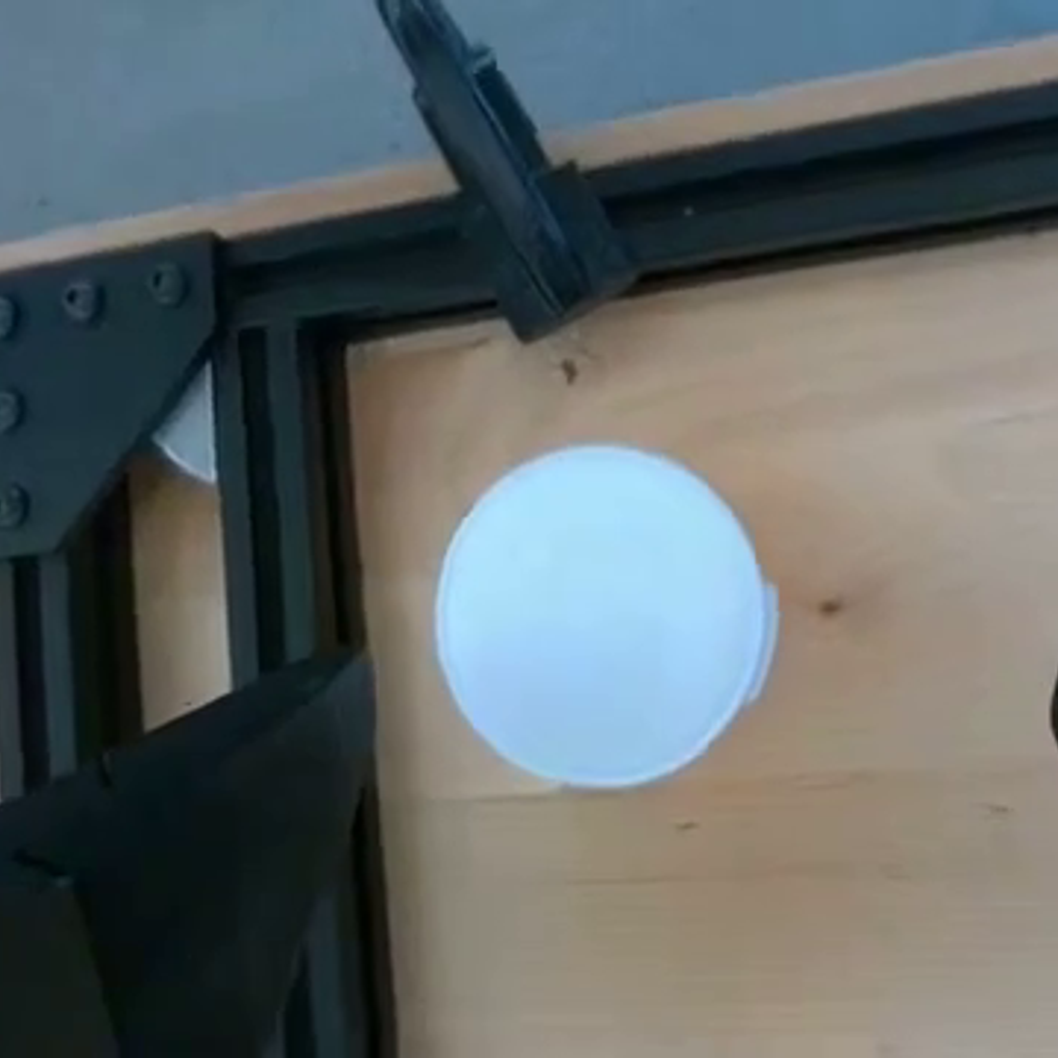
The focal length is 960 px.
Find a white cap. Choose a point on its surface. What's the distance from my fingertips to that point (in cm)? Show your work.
Where the fingertips would meet: at (710, 705), depth ≈ 11.0 cm
White cap: at (603, 592), depth ≈ 12.5 cm
Forward = object depth - fingertip depth = 12.5 - 11.0 = 1.5 cm
Right of the fingertips ≈ -1.3 cm
Down from the fingertips ≈ -1.2 cm
Distance = √(forward² + right² + down²) = √(1.5² + (-1.3)² + (-1.2)²) = 2.3 cm
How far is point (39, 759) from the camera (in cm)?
19.5
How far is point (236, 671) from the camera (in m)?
0.186
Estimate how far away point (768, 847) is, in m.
0.184
